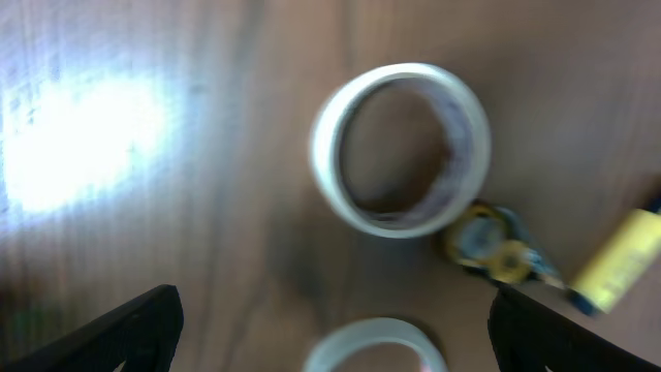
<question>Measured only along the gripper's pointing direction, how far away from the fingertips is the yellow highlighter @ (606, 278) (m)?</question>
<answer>0.111 m</answer>
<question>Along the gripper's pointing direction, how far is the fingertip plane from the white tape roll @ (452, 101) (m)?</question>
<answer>0.109 m</answer>
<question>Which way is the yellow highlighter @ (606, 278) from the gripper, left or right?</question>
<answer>Right</answer>
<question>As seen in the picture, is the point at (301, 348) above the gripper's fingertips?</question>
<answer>No</answer>
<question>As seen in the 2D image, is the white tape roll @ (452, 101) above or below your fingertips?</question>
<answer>Above</answer>
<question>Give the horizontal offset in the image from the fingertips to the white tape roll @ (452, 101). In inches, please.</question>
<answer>Right by 2.5 in</answer>
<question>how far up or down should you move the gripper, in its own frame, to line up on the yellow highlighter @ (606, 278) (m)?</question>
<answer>Down by 0.088 m</answer>
